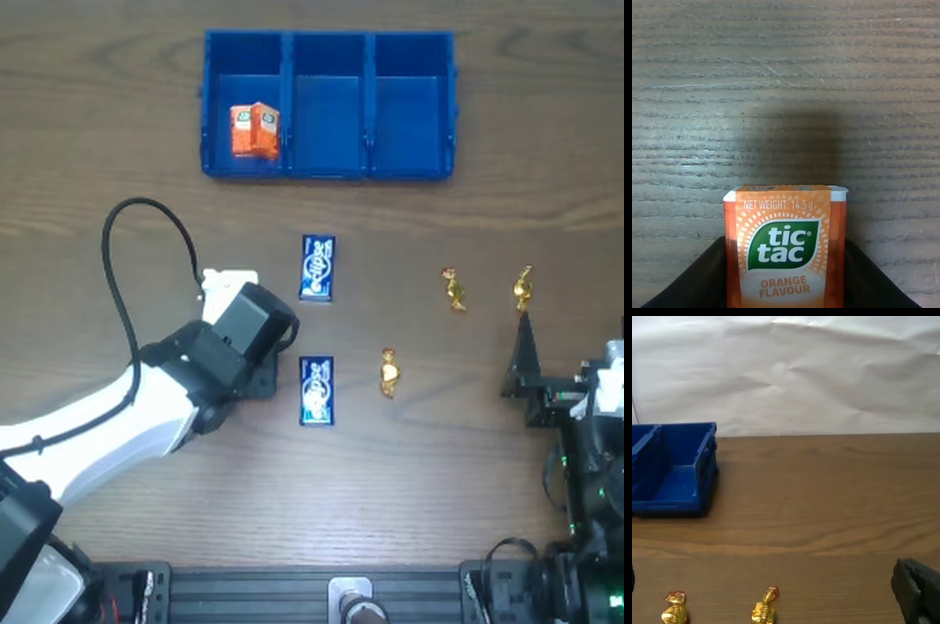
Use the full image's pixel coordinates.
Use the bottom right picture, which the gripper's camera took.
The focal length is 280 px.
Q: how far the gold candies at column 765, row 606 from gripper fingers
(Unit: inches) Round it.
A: I estimate 7 inches.
